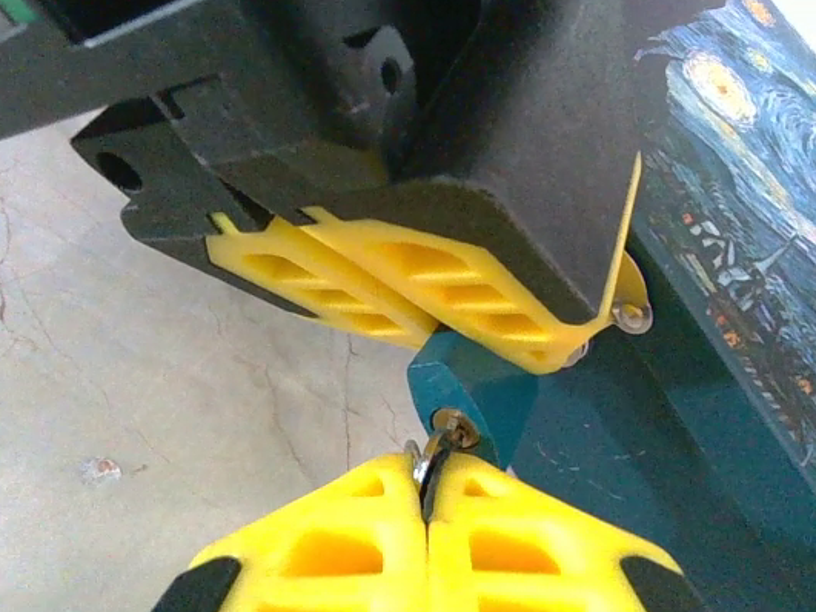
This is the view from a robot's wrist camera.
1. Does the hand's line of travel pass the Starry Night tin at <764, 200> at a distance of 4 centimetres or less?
no
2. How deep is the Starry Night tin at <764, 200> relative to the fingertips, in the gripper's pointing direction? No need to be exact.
5 centimetres
